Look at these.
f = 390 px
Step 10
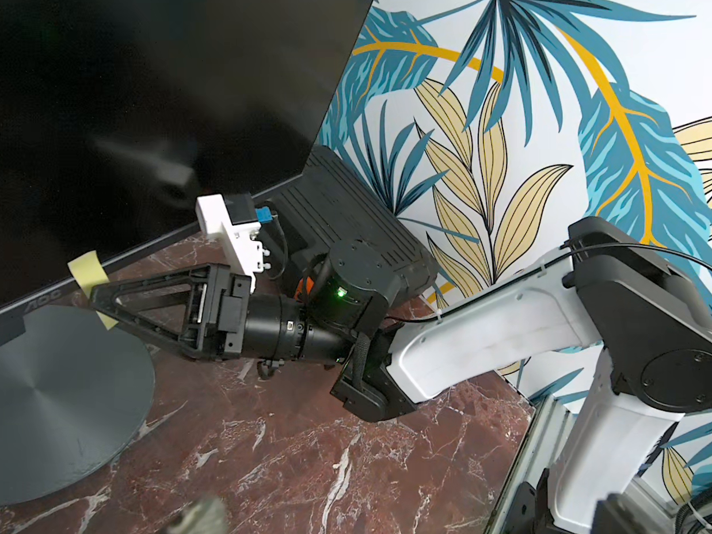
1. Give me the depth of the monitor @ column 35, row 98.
8.6 inches, roughly.
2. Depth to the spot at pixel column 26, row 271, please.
11.1 inches.
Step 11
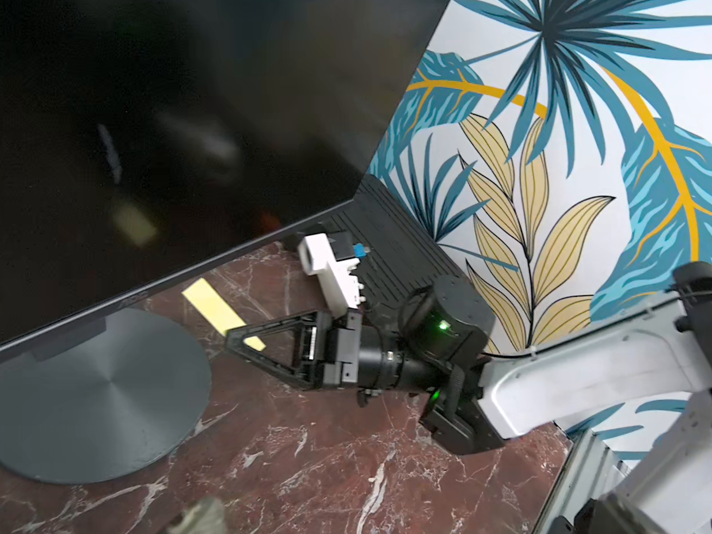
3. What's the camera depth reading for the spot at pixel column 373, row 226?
That's 29.1 inches.
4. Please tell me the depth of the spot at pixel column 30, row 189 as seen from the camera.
8.8 inches, roughly.
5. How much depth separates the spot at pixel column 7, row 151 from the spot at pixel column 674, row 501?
That's about 3.3 inches.
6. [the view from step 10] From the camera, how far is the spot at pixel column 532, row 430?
Looks like 24.8 inches.
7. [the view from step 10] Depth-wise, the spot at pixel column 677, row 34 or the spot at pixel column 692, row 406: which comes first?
The spot at pixel column 692, row 406, by the look of it.
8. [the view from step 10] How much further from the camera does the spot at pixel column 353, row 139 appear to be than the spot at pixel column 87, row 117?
23.2 inches more distance.
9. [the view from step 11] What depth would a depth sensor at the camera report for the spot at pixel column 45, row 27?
Roughly 7.2 inches.
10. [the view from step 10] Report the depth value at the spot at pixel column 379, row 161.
It's 32.0 inches away.
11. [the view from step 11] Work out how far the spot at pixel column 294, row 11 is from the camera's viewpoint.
It's roughly 10.8 inches from the lens.
